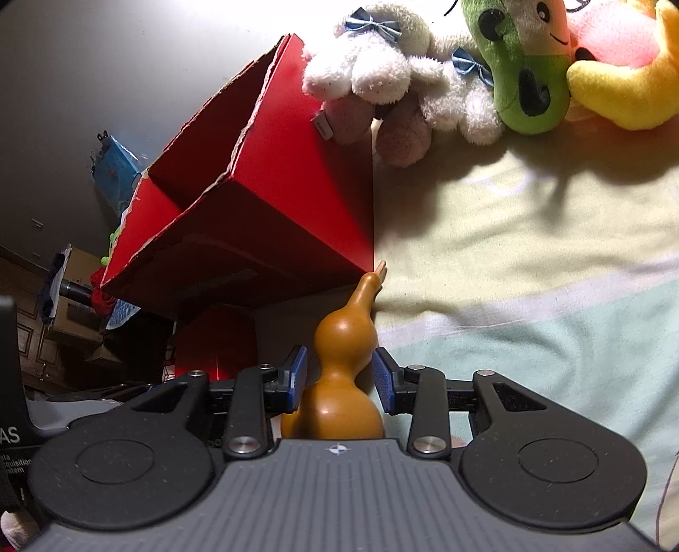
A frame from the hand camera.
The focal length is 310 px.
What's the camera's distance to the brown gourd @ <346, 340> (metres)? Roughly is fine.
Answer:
0.15 metres
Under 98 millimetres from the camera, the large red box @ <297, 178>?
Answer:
nope
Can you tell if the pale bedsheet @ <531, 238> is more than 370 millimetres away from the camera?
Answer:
nope
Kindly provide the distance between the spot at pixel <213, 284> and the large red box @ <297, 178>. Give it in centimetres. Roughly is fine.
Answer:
12 centimetres
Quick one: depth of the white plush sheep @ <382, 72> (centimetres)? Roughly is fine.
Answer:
16 centimetres
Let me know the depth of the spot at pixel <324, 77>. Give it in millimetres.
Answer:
169 millimetres
